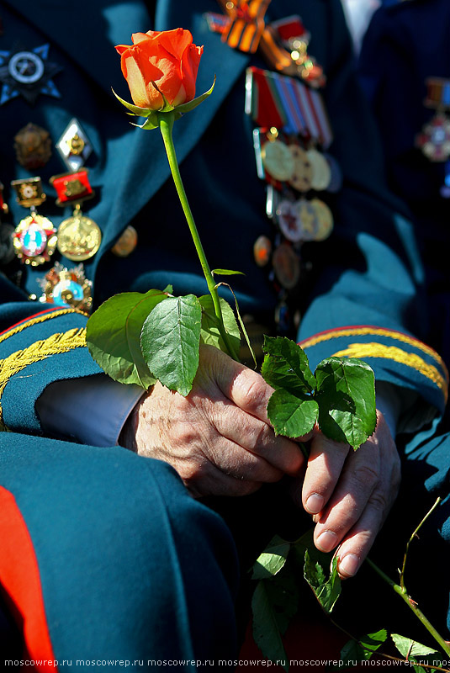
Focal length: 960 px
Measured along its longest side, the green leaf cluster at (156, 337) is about 9.5 cm.
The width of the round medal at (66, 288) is 3.8 cm.
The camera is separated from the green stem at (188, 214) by 58.2 cm.
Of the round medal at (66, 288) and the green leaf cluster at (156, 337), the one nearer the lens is the green leaf cluster.
